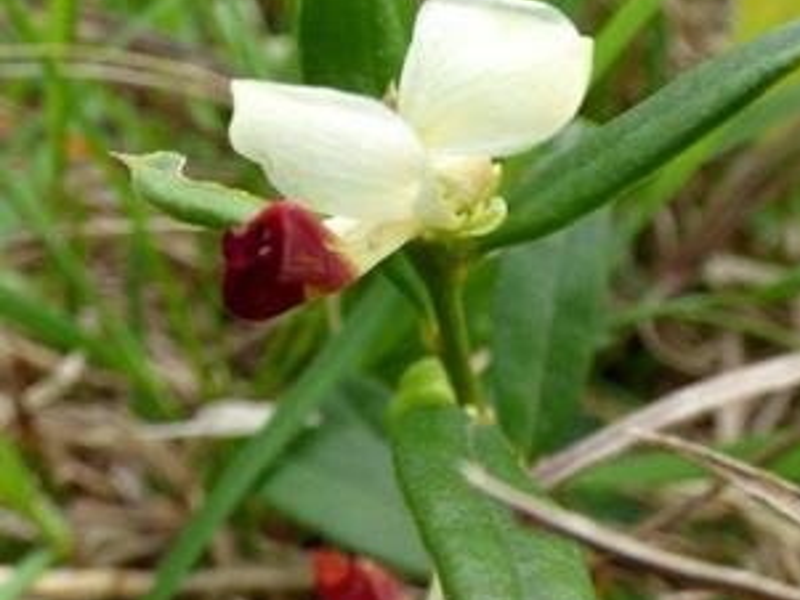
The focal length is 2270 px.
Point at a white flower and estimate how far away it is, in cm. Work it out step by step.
Position in the image: (429, 126)
Endpoints: (280, 192), (591, 43)
Size in pixels = sqrt((591 - 280)**2 + (192 - 43)**2) = 345 px
Physical size ~ 1.7 cm
Distance from the camera = focal length * physical size / size in pixels = 2270 * 1.7 / 345 = 11.2 cm
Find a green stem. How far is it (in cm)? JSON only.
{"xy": [450, 322], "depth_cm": 12.6}
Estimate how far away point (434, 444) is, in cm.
12.2
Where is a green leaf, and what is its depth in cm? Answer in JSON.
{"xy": [657, 128], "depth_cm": 11.8}
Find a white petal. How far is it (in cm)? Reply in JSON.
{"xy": [330, 150], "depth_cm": 10.9}
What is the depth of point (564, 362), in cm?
14.7
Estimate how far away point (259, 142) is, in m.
0.11
